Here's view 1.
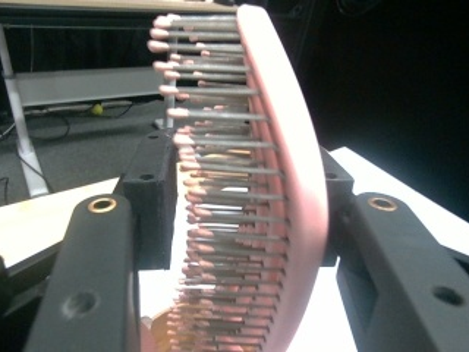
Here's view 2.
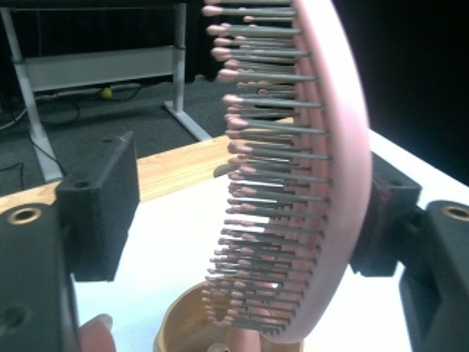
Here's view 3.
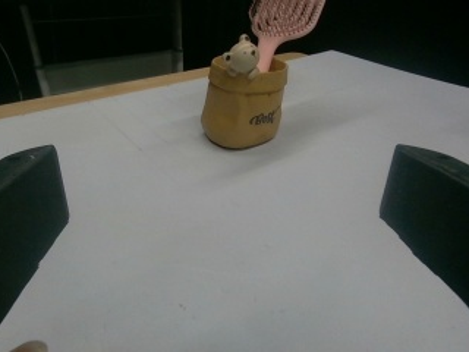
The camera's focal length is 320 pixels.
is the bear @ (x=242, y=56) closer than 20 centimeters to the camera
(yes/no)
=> no
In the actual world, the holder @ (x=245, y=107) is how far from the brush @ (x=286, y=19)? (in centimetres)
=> about 11.3 centimeters
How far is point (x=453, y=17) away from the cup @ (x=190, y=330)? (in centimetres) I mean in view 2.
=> about 118.8 centimeters
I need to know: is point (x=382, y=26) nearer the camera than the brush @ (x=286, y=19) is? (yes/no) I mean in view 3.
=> no
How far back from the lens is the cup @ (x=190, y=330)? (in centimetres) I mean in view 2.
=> about 18.3 centimeters
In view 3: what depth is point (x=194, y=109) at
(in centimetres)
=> about 40.9 centimeters
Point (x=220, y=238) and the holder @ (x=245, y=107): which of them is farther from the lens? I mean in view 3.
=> the holder @ (x=245, y=107)
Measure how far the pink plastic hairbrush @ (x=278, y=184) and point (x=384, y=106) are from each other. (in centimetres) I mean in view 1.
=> about 125.7 centimeters
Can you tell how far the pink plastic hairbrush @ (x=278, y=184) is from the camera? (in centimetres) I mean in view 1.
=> about 8.2 centimeters
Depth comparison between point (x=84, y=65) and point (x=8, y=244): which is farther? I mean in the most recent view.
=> point (x=84, y=65)
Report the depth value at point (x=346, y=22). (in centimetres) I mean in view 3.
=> about 138.2 centimeters
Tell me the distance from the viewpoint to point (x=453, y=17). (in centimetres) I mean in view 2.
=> about 98.9 centimeters
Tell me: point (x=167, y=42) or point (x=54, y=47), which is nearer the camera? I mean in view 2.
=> point (x=54, y=47)
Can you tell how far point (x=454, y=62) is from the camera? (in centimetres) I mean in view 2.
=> about 101.1 centimeters
